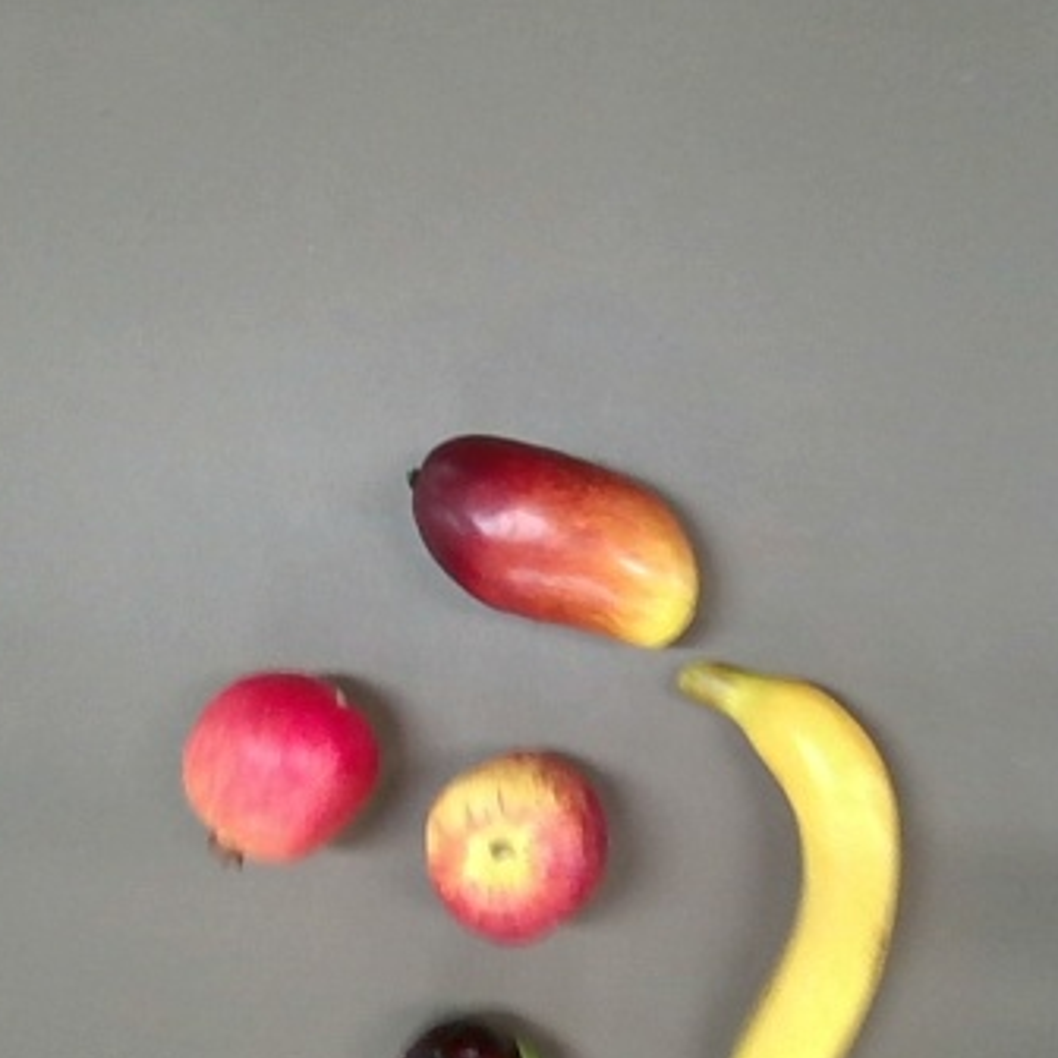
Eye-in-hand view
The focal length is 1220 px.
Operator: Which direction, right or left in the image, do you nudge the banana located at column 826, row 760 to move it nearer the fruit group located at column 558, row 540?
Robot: left
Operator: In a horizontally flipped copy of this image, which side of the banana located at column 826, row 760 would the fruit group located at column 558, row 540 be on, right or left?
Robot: right
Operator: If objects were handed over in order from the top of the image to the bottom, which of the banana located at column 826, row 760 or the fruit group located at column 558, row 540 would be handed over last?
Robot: the banana
